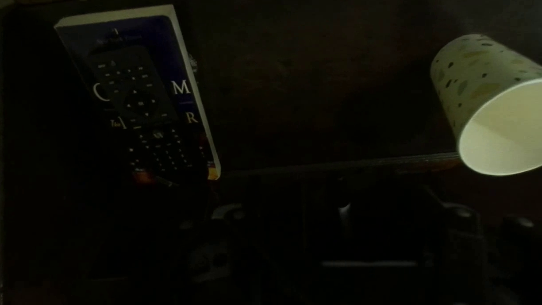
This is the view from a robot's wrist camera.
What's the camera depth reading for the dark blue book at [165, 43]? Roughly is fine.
28 centimetres

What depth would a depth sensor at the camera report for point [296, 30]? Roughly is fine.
30 centimetres

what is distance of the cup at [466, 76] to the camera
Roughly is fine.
25 centimetres

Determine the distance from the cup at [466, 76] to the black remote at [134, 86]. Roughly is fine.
27 centimetres

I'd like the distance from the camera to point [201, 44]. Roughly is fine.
31 centimetres

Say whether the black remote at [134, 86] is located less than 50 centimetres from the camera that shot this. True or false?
true

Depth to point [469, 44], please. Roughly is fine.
28 centimetres

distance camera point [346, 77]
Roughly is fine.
33 centimetres

